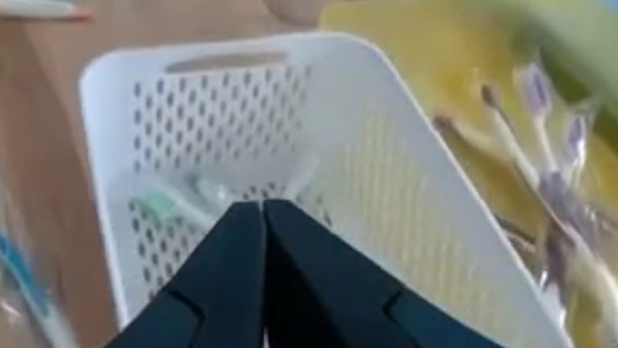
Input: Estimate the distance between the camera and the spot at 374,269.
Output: Approx. 8.2 centimeters
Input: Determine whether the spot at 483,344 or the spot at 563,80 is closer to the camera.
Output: The spot at 483,344
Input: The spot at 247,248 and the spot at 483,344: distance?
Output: Approx. 3.0 centimeters
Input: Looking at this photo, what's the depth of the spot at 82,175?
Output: Approx. 36.5 centimeters
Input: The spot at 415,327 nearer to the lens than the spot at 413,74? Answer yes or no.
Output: Yes
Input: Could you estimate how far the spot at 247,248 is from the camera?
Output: Approx. 8.6 centimeters
